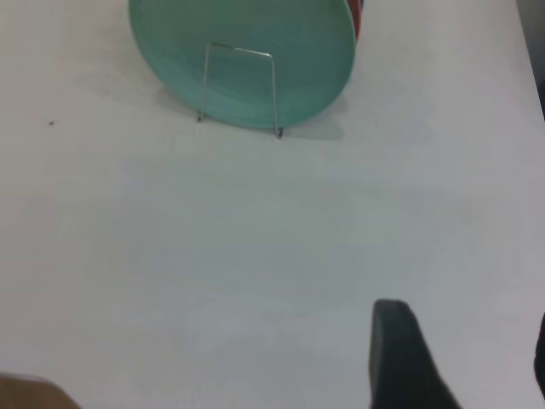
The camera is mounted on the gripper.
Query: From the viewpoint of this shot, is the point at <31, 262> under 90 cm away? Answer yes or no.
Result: Yes
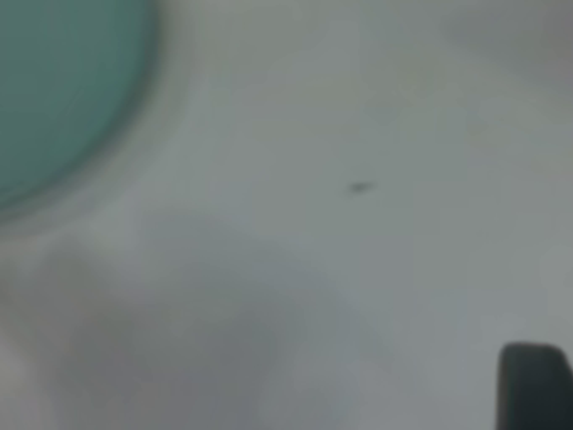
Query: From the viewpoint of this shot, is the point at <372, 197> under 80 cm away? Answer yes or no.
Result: Yes
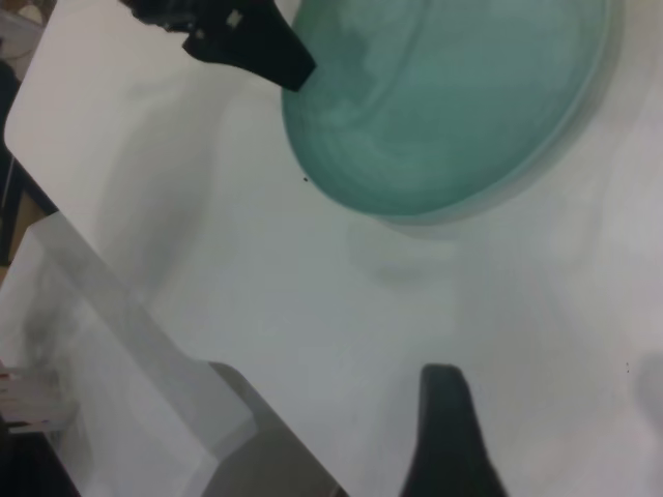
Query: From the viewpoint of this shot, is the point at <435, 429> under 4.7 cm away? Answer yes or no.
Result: No
